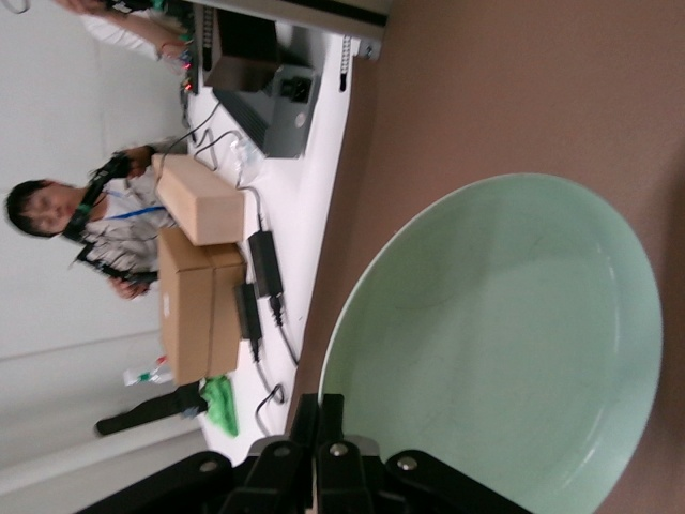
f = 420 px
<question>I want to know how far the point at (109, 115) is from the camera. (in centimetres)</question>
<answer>It's about 165.5 cm away.</answer>
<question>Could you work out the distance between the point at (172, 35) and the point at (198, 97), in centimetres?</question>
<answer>Straight line: 37.1 cm.</answer>
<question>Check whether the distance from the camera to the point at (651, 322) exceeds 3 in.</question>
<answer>Yes.</answer>
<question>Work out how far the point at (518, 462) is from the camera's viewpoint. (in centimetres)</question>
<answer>20.3 cm or so.</answer>
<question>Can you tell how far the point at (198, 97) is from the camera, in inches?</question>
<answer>It's roughly 36.7 in from the lens.</answer>
